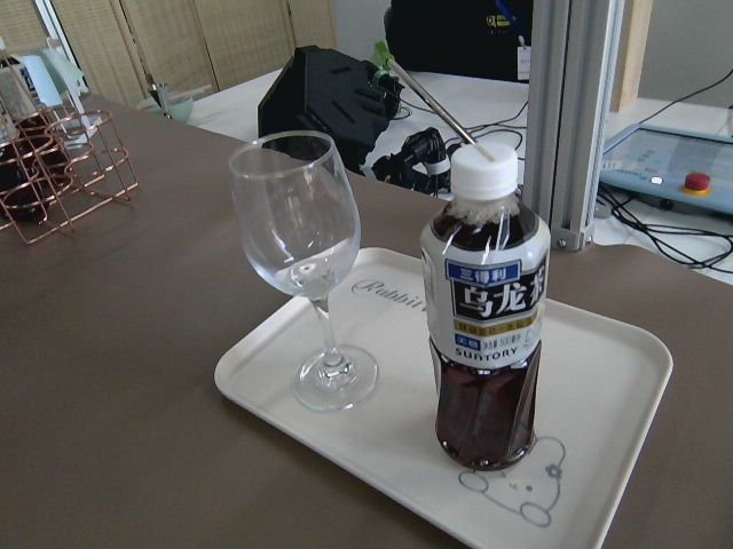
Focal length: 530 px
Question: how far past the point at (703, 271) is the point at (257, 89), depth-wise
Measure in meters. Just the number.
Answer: 0.847

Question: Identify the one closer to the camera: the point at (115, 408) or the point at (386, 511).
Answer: point at (386, 511)

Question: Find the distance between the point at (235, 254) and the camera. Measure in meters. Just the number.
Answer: 0.602

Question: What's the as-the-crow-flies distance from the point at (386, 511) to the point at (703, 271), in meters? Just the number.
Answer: 0.502

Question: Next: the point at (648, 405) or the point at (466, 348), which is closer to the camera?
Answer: point at (466, 348)

